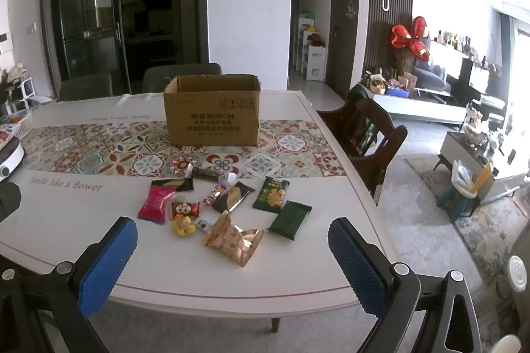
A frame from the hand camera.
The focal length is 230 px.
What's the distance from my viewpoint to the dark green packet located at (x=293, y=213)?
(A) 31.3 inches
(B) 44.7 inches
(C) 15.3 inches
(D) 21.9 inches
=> (C)
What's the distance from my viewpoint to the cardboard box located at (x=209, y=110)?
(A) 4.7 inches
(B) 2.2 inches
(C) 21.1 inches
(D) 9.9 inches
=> (C)
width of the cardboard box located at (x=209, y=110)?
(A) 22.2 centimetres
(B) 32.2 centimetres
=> (A)
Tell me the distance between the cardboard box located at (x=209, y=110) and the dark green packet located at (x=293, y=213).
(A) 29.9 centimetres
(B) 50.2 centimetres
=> (A)
